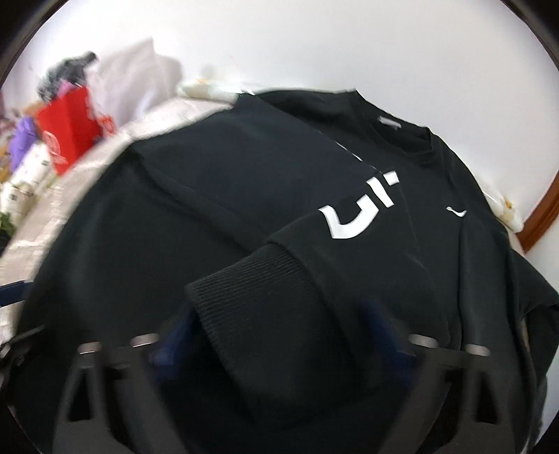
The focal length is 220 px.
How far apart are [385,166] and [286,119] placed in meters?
0.141

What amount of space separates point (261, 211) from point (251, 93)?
0.266m

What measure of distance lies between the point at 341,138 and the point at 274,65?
180 millimetres

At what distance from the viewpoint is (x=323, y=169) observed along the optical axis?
192 mm

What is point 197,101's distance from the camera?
307 mm

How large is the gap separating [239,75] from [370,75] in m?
0.224

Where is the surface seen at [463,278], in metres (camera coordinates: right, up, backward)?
(0.170, -0.036, -0.144)

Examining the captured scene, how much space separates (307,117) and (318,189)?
153mm

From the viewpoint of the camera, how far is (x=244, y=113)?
0.237 m

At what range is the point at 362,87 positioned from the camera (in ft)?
0.861

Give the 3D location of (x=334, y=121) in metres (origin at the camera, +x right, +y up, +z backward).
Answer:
(0.073, 0.162, -0.259)

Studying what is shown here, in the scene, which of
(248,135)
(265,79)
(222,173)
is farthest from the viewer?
(265,79)

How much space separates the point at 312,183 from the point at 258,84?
0.267m

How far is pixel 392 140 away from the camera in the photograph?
260mm

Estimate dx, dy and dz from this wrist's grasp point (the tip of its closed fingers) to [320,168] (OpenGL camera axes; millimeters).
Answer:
(35, 103, -63)

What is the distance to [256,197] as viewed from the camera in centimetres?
15.8

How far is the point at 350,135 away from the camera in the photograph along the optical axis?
26.3 centimetres

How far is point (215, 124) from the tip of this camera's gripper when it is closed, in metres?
0.195

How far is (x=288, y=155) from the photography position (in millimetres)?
194

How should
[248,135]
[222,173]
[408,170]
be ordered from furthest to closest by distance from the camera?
[408,170] > [248,135] > [222,173]

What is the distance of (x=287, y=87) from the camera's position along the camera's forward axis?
298 millimetres

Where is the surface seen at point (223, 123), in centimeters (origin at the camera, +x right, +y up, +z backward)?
(-6.4, 12.7, -20.7)

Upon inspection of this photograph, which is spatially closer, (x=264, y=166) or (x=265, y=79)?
(x=264, y=166)

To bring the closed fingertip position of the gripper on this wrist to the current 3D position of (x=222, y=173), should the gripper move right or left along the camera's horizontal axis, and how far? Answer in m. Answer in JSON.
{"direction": "left", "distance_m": 0.049}

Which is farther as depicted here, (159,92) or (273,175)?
(159,92)
